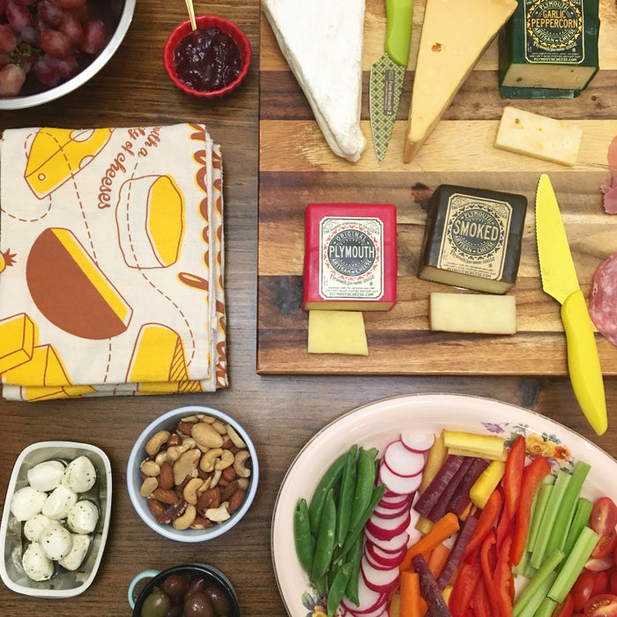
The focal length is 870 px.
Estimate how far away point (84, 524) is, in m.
0.670
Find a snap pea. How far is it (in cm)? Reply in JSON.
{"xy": [346, 495], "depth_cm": 68.7}
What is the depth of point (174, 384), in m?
0.688
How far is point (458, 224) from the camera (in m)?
0.677
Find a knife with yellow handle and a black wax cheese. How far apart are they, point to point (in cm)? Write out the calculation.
Knife with yellow handle: pixel (569, 306), depth ~ 69.3 cm
Black wax cheese: pixel (473, 238), depth ~ 67.6 cm
Gap in the image plane ~ 9.6 cm
Depth gap = 69.3 - 67.6 = 1.7 cm
Total distance = sqrt(gap in the image plane**2 + depth gap**2) = sqrt(9.6**2 + 1.7**2) = 9.7 cm
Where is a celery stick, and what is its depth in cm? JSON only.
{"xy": [550, 517], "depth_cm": 69.7}
